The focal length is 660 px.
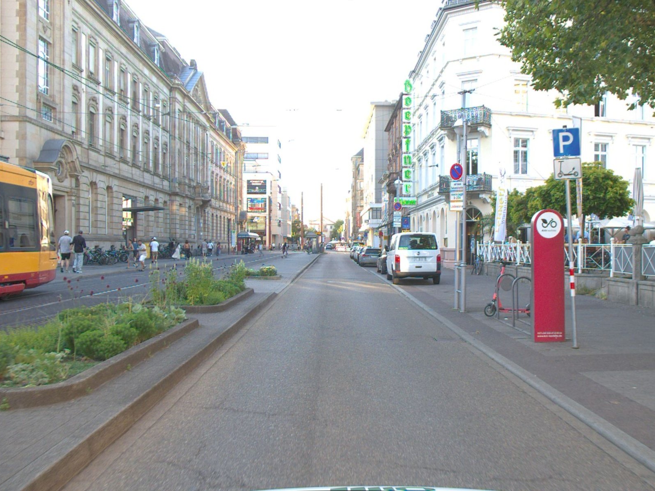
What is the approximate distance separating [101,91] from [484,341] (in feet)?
145

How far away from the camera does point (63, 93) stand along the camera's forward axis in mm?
40593

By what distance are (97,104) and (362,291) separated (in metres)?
33.8

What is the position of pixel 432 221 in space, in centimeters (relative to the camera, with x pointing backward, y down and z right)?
(-4832, -172, 775)

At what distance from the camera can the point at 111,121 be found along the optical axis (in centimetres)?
5113

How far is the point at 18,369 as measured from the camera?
20.5ft

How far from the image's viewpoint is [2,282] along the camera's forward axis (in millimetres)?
16216

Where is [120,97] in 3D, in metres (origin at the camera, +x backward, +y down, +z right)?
(-52.75, -11.18, -16.33)

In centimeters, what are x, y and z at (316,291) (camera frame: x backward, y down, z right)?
(-2122, 139, -36)

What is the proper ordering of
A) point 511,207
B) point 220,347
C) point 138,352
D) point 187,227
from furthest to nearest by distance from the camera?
point 187,227 > point 511,207 > point 220,347 > point 138,352

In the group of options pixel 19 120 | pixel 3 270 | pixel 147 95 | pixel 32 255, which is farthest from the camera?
pixel 147 95

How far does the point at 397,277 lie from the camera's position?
25929 millimetres

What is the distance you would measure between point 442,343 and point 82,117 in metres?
40.0

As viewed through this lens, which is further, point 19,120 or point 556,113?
point 556,113

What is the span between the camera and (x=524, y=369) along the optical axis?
26.9ft

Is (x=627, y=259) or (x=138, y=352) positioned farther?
(x=627, y=259)

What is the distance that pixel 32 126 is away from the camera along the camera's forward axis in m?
36.2

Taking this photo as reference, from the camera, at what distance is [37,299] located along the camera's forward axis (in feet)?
54.7

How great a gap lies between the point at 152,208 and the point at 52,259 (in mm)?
39063

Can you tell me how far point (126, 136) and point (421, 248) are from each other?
1436 inches

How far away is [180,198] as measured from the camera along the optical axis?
233ft

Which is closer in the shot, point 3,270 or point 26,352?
point 26,352

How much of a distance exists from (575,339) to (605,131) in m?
35.5
